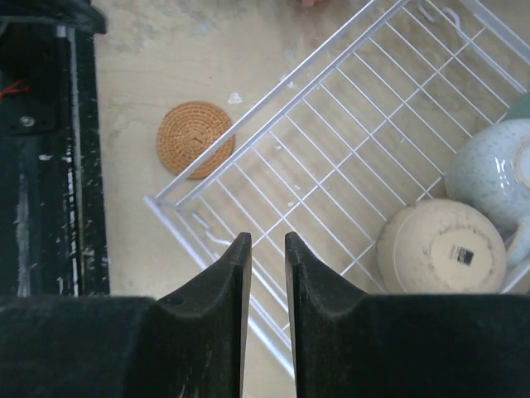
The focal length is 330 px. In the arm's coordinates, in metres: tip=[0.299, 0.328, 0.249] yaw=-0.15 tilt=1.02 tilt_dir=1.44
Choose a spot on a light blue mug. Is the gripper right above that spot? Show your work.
Light blue mug: at (489, 176)
Going straight down, the gripper lands at: (277, 242)
Offset right in the picture ≈ 0.179 m
Offset up in the picture ≈ 0.052 m
Picture right, in the arm's axes = (cos(yaw), sin(yaw)) = (cos(-0.15), sin(-0.15)) = (0.989, -0.149)
Picture up, in the arm's axes = (-sin(yaw), cos(yaw)) = (0.149, 0.989)
Move = offset right · picture right + offset up · picture up = 0.179 · (0.989, -0.149) + 0.052 · (0.149, 0.989) = (0.185, 0.025) m
Target = tip + move = (0.299, 0.328) + (0.185, 0.025) = (0.484, 0.353) m
Distance to move = √(0.185² + 0.025²) = 0.187 m
Lined up (within 0.02 m)? 0.187 ≥ 0.02, so no
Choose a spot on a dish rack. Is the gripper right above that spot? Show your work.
Dish rack: at (354, 138)
Going straight down, the gripper lands at: (277, 242)
Offset right in the picture ≈ 0.093 m
Offset up in the picture ≈ 0.124 m
Picture right, in the arm's axes = (cos(yaw), sin(yaw)) = (cos(-0.15), sin(-0.15)) = (0.989, -0.149)
Picture up, in the arm's axes = (-sin(yaw), cos(yaw)) = (0.149, 0.989)
Move = offset right · picture right + offset up · picture up = 0.093 · (0.989, -0.149) + 0.124 · (0.149, 0.989) = (0.110, 0.109) m
Target = tip + move = (0.299, 0.328) + (0.110, 0.109) = (0.409, 0.437) m
Distance to move = √(0.110² + 0.109²) = 0.155 m
Lined up (within 0.02 m)? 0.155 ≥ 0.02, so no
